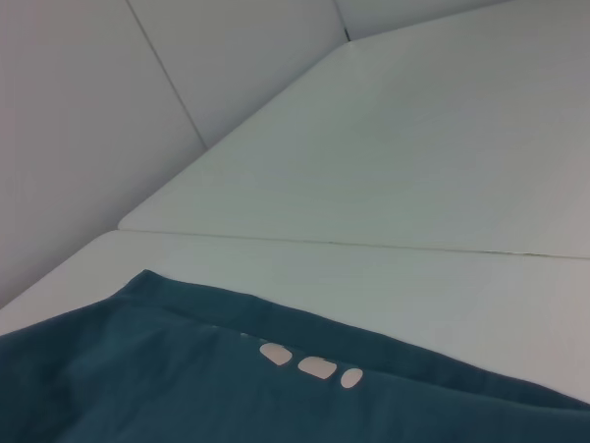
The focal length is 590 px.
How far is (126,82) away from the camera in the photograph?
34.55 inches

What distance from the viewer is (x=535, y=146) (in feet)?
1.69

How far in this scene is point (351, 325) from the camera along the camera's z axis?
16.29 inches

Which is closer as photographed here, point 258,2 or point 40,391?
point 40,391

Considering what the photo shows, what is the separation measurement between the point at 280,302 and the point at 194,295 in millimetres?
94

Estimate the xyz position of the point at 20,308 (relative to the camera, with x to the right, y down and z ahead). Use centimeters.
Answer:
(-32.8, 10.4, 71.6)

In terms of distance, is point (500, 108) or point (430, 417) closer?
point (430, 417)

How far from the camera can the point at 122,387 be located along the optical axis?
442 millimetres

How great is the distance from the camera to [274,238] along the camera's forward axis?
58.3 centimetres

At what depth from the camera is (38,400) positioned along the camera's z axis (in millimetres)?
459

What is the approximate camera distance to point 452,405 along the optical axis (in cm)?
31.6

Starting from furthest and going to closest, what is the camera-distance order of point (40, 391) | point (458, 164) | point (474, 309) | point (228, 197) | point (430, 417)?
point (228, 197) > point (458, 164) > point (40, 391) > point (474, 309) > point (430, 417)

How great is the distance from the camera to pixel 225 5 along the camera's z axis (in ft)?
3.20

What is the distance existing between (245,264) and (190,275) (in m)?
0.07

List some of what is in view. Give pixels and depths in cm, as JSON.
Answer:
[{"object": "shirt", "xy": [170, 385], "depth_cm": 41.4}]

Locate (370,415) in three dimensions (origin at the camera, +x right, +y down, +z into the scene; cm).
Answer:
(4.2, 10.8, 33.2)

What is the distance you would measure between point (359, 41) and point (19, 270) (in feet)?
2.32

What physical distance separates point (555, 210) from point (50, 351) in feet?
1.36
